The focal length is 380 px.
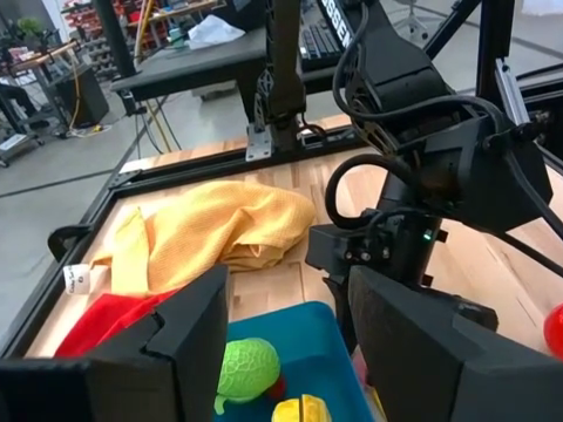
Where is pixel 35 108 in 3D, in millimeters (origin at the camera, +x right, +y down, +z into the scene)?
(-3390, -1417, 5003)

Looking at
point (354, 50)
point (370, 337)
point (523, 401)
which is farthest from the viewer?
point (354, 50)

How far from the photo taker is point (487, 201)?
0.917ft

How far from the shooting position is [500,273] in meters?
0.521

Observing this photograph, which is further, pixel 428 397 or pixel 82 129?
pixel 82 129

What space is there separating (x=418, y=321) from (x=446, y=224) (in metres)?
0.616

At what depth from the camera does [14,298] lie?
7.337 feet

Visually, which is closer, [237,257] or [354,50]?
[354,50]

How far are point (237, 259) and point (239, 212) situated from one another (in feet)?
0.271

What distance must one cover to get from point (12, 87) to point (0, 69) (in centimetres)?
26.3

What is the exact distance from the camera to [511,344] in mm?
65

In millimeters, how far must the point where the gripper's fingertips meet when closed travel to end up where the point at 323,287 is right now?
459

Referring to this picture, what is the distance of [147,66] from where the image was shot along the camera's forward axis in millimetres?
1379

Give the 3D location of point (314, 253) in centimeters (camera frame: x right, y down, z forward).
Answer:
(3.1, 4.1, 36.7)

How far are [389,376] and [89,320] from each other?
448 mm

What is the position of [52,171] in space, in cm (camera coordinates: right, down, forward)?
(-258.5, -44.3, 410.1)

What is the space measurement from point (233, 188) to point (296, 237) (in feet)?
0.555

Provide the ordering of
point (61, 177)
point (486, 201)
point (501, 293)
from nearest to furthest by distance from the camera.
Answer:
point (486, 201), point (501, 293), point (61, 177)

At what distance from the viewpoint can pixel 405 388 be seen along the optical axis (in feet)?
0.252

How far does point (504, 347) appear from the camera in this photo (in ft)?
0.208

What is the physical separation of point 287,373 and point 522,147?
1.017ft

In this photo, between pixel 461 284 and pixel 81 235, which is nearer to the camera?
pixel 461 284

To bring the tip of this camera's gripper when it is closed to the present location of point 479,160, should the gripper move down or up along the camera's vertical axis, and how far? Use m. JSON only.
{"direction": "up", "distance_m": 0.056}

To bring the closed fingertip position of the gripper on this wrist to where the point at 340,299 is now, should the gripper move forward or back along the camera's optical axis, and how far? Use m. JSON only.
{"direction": "forward", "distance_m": 0.254}

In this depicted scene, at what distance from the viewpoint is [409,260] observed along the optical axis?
0.331 m

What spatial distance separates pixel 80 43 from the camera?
15.989ft

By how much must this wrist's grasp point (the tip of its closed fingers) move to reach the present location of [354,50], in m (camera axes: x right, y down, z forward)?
(0.063, -0.166, 0.241)
